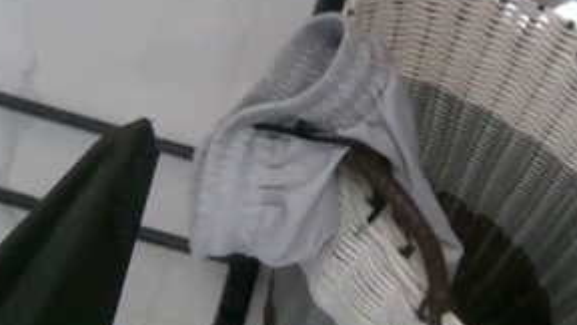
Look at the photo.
1. How far away does the surface at (353, 71) sit from the point where this was shot, in inches? Digits only.
14.8
2. What's the depth of the surface at (323, 197) in this frame, in inches? Digits only.
16.5
3. Which one is closer up, the surface at (175, 69) or the surface at (255, 317)?
surface at (255, 317)
